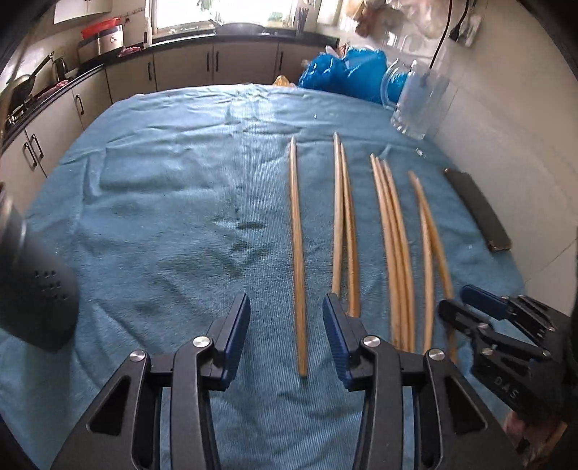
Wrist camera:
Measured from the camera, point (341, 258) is 6.6 inches away.
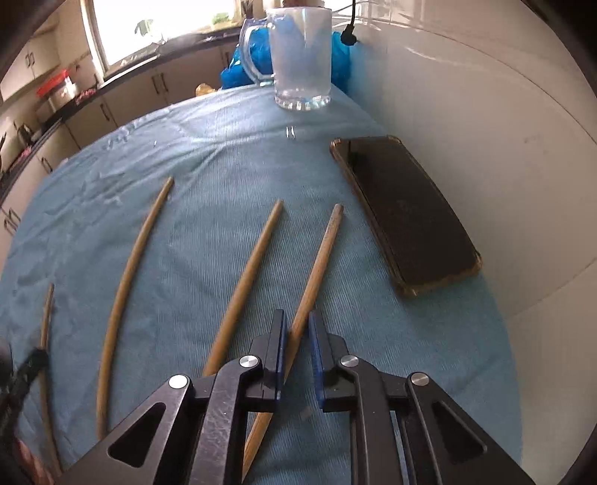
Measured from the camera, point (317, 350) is 3.4 inches away.
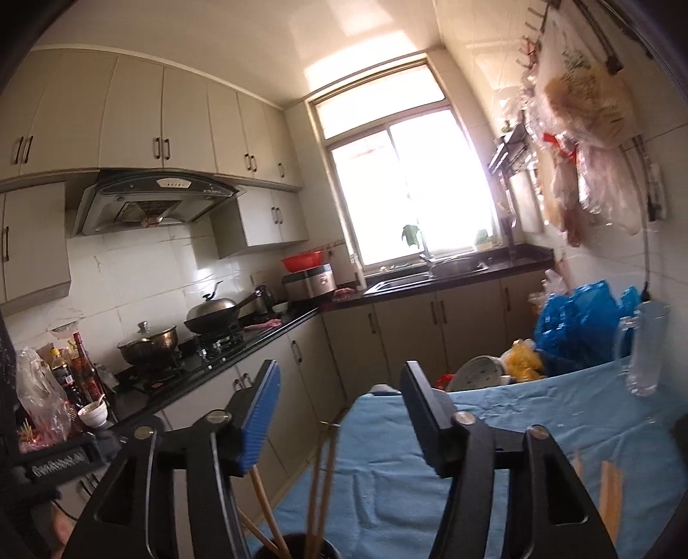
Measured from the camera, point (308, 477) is 14.2 inches away.
